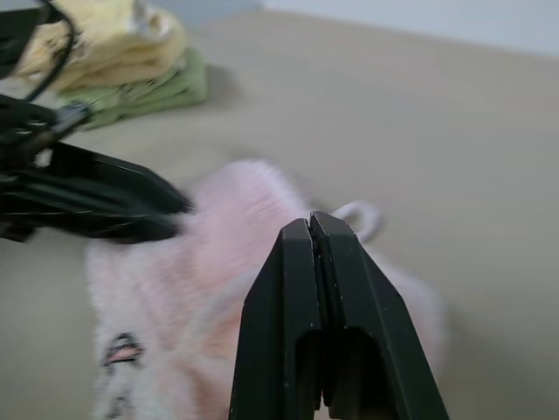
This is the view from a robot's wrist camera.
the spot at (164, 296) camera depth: 144 millimeters
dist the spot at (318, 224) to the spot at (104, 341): 114 millimeters
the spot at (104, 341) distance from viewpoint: 143 millimeters
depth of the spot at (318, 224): 85 millimeters
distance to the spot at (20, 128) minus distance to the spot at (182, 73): -214 millimeters
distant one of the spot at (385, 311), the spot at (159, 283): the spot at (159, 283)
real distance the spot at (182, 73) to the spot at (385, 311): 354 millimeters
